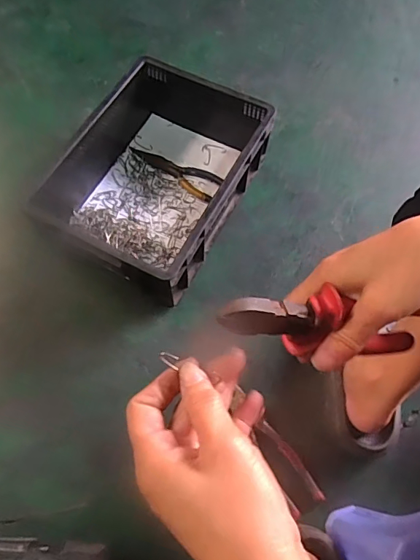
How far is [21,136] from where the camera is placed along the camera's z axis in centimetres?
81.1

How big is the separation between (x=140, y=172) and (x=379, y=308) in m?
0.588

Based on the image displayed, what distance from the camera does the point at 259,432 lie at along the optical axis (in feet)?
1.906

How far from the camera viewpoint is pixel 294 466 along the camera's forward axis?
22.33 inches

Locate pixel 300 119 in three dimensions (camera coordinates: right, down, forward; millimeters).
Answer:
(167, -295, 819)

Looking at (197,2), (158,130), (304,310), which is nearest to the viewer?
(304,310)

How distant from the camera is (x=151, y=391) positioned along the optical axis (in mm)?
248

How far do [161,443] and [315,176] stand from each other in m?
0.640

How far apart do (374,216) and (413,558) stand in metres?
0.487

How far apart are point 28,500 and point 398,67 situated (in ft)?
3.208

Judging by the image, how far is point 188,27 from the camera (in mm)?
907

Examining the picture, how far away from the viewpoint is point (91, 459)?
585 millimetres

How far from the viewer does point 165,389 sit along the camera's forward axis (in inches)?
9.84

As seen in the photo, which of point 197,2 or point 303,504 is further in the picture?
point 197,2

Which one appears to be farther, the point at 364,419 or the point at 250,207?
the point at 250,207

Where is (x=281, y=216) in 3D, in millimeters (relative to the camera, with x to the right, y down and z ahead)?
(118, -104, 737)

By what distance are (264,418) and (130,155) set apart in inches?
19.38

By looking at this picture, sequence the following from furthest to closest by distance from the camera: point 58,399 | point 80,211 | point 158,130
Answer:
point 158,130
point 80,211
point 58,399

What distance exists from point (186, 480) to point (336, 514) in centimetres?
43.3

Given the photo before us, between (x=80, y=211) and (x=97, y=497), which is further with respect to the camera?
(x=80, y=211)

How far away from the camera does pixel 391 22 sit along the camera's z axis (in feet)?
3.132

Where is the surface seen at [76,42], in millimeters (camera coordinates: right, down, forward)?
(-269, -476, 895)

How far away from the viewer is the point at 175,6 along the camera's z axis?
0.933m
